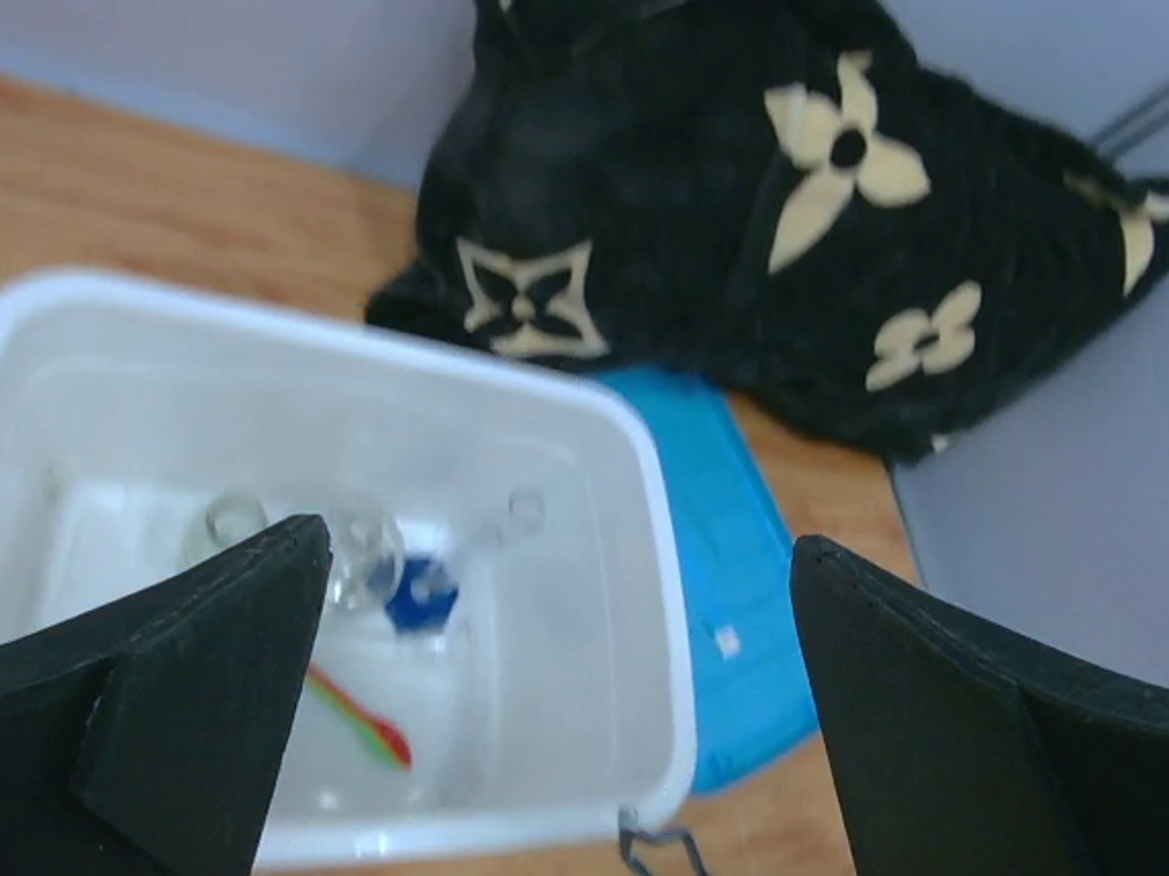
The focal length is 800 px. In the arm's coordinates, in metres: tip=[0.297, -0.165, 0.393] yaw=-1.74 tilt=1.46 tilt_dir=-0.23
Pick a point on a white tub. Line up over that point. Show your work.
White tub: at (105, 399)
Going straight down, the gripper lands at: (220, 800)
Offset right in the image ≈ -0.111 m
Offset up in the image ≈ 0.159 m
Image right, in the arm's axes = (cos(yaw), sin(yaw)) = (cos(-1.74), sin(-1.74)) = (-0.168, -0.986)
Image up, in the arm's axes = (-sin(yaw), cos(yaw)) = (0.986, -0.168)
Move = offset right × image right + offset up × image up = -0.111 × (-0.168, -0.986) + 0.159 × (0.986, -0.168) = (0.175, 0.083) m
New position = tip + move = (0.297, -0.165) + (0.175, 0.083) = (0.472, -0.082) m
Length of the move = √(0.175² + 0.083²) = 0.194 m
Lined up before moving (within 0.02 m)? 0.194 ≥ 0.02, so no
